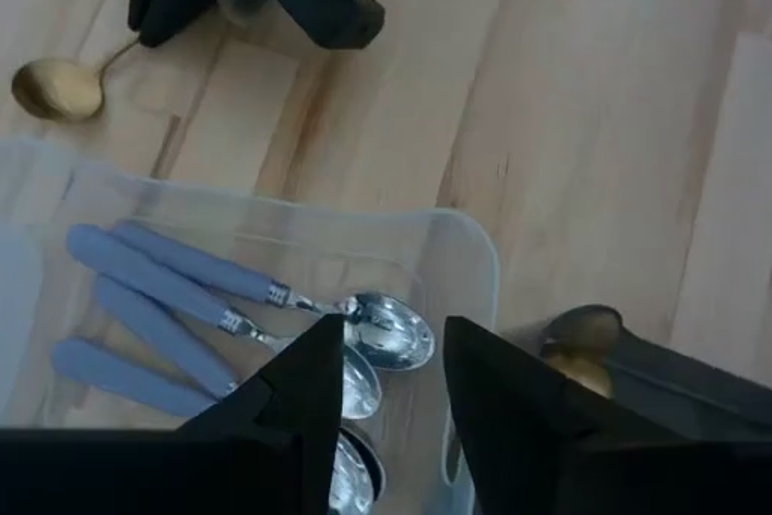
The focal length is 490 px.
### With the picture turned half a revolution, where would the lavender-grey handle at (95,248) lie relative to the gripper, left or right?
right

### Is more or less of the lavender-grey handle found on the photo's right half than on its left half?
less

